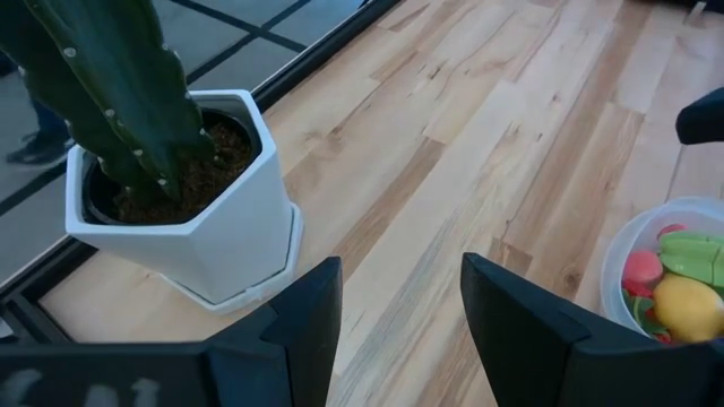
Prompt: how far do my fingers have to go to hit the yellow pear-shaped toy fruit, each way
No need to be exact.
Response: 24 cm right, 11 cm down and 14 cm forward, gripper frame.

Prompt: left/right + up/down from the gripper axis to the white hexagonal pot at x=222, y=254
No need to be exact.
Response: The alignment correction needed for the white hexagonal pot at x=222, y=254 in gripper coordinates is 11 cm left and 6 cm down.

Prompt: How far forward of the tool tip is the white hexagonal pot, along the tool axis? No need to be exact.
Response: That'd be 12 cm.

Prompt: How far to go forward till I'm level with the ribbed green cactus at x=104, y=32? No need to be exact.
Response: 8 cm from the fingertips.

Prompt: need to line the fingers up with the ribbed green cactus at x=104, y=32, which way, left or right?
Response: Left, I think.

